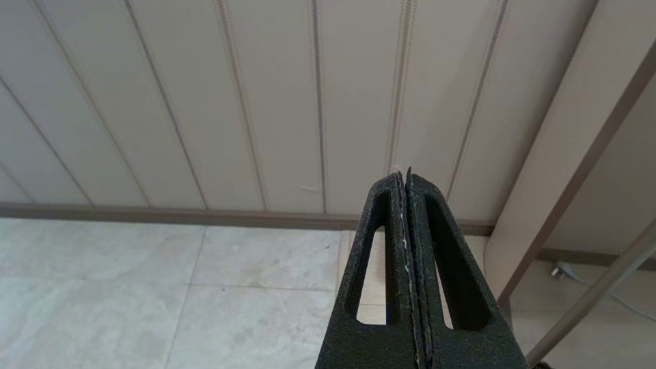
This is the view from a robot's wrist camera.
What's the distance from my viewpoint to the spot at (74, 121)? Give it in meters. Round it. In this image, the depth of the spot at (74, 121) is roughly 0.77 m.
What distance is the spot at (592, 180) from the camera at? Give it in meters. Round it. Looking through the camera, the spot at (592, 180) is about 0.72 m away.
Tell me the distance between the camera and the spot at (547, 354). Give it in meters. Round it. The photo places the spot at (547, 354) at a depth of 0.76 m.
